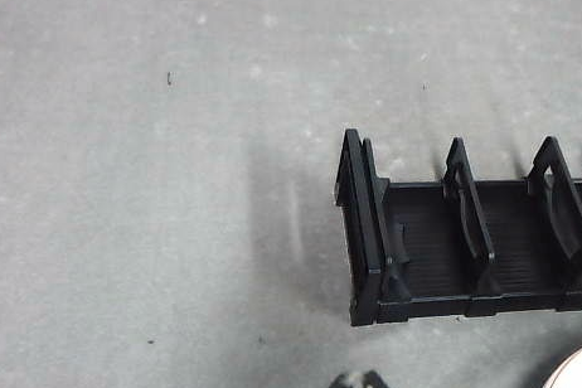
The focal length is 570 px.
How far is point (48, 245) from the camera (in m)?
0.41
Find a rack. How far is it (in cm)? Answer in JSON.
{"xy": [459, 243], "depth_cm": 45.1}
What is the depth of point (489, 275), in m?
0.38
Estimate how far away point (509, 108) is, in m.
0.55
